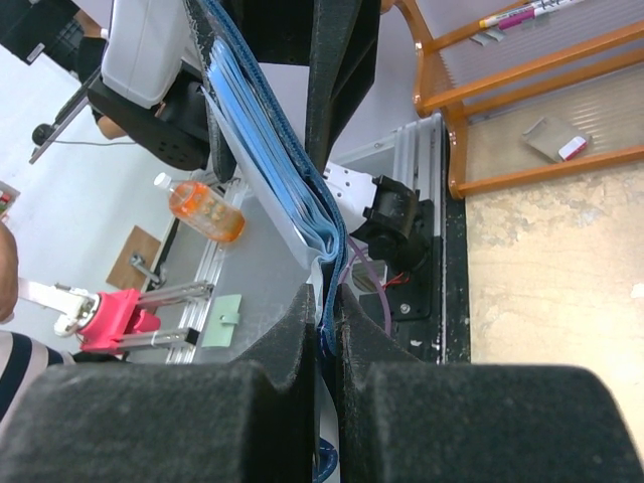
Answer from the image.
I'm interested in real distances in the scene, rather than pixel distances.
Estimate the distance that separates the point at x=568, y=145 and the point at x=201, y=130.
around 0.46 metres
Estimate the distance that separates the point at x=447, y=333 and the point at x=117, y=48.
around 0.47 metres
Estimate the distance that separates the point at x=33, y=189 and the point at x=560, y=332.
around 2.71 metres
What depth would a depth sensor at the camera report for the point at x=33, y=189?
around 2.25 metres
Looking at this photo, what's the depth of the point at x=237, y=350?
around 0.71 metres
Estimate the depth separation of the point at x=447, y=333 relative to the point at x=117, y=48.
around 0.18 metres
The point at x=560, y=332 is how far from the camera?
around 0.43 metres
